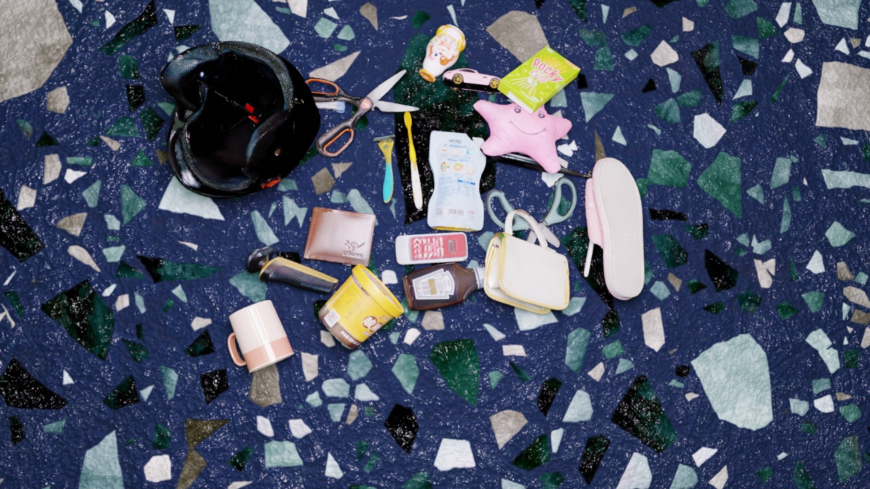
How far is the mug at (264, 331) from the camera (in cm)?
111.2
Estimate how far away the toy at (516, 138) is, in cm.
118.9
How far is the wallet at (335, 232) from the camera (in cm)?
116.2
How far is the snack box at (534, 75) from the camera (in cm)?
119.1
